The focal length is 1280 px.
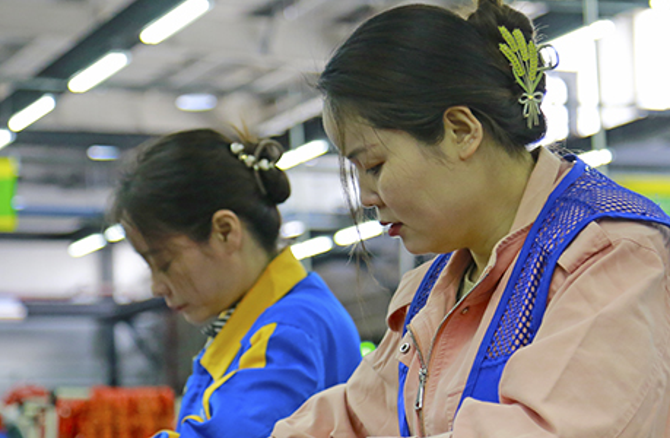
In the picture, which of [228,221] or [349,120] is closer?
[349,120]

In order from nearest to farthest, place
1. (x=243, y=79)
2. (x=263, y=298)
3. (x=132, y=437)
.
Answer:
(x=263, y=298) → (x=132, y=437) → (x=243, y=79)

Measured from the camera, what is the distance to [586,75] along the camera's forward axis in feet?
36.8

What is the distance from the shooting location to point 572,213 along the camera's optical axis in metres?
1.54

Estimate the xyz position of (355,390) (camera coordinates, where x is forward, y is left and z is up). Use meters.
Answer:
(1.88, -0.03, -0.25)

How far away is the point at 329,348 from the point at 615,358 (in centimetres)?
131

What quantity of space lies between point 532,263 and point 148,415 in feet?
27.2

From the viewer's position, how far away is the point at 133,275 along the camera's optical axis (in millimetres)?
24070

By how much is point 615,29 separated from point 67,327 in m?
12.8

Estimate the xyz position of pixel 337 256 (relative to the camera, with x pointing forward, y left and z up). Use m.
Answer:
(20.90, -0.05, -0.61)

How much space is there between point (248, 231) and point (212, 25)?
11751 mm

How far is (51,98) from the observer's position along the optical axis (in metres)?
12.5

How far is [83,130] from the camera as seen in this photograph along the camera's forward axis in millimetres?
15967

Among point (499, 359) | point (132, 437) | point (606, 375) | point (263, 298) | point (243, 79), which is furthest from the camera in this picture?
point (243, 79)

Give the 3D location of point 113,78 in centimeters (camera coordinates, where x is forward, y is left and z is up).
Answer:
(1649, 277, 176)

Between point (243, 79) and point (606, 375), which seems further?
point (243, 79)

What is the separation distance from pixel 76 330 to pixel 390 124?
73.9 feet

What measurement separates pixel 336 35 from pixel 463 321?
42.3 feet

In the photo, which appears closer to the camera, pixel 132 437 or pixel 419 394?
pixel 419 394

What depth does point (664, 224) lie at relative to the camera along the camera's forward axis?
1.48m

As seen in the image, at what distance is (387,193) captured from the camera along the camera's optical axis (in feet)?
5.64

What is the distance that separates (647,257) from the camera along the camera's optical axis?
55.7 inches

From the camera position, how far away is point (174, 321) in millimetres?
22560
